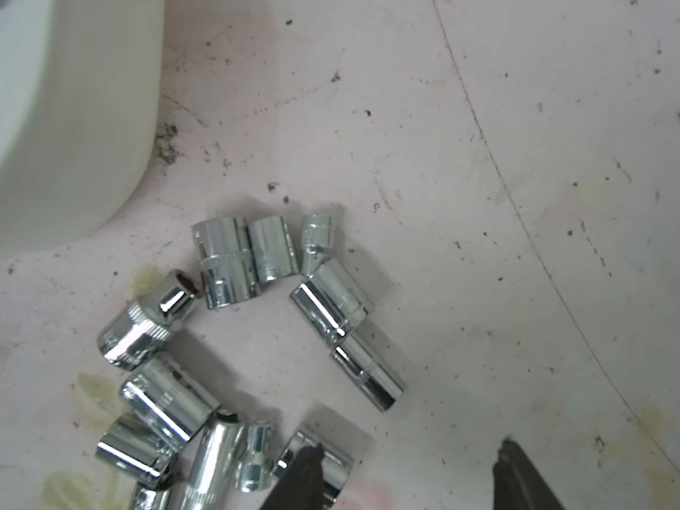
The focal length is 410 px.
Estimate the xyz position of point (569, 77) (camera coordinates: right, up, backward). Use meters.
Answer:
(0.085, 0.062, -0.138)

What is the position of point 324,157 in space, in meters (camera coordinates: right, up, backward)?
(-0.005, 0.033, -0.147)

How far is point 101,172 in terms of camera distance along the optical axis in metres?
0.12

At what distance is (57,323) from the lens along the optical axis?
0.511 feet

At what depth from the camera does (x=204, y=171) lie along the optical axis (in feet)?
0.50

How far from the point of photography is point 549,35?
0.14 meters

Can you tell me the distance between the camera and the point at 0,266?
15.8 centimetres

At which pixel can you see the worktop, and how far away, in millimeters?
(649,253), 134 millimeters

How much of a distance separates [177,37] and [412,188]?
97 mm

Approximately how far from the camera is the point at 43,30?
3.36 inches

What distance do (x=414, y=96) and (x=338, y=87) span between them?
0.091 ft

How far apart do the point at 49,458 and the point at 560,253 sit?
7.25 inches

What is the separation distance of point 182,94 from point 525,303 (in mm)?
139

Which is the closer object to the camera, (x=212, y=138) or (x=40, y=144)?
(x=40, y=144)

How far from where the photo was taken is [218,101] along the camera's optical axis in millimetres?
151

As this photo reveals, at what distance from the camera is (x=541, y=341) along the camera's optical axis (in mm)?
138

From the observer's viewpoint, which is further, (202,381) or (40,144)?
(202,381)

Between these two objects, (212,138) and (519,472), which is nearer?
(519,472)
